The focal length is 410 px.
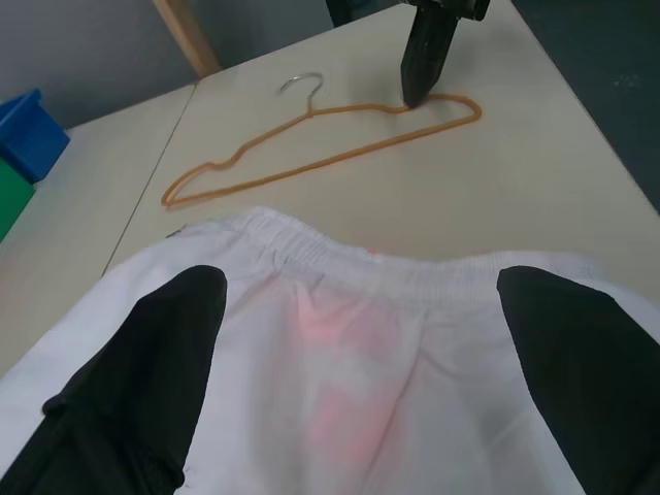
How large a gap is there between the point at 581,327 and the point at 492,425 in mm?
107

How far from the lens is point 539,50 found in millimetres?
316

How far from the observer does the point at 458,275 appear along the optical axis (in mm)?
201

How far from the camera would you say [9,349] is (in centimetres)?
31.3

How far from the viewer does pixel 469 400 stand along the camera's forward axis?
6.60 inches

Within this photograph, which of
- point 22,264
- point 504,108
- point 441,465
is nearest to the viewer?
point 441,465

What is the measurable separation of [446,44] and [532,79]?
0.07m

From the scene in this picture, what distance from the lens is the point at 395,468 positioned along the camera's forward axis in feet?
0.52

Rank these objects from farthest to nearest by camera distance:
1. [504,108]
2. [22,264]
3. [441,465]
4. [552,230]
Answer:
[22,264], [504,108], [552,230], [441,465]

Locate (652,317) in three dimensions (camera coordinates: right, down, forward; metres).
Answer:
(0.135, 0.029, 0.167)

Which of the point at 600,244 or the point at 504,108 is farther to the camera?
the point at 504,108

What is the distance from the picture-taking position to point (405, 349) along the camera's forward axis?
18.7cm

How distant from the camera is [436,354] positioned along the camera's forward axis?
0.18 metres

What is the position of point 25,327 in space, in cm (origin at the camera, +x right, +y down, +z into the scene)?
(-24.6, 6.4, 32.4)

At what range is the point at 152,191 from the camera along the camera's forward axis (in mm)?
394

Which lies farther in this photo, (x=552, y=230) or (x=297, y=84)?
(x=297, y=84)

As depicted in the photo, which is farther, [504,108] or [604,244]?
[504,108]

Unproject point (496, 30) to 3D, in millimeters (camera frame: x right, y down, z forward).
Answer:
(147, -193, 354)

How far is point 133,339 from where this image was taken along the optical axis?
67 mm

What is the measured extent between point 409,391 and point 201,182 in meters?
0.28

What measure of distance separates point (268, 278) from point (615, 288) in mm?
171

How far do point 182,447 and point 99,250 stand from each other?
0.34 meters

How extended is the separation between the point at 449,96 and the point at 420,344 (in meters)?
0.21
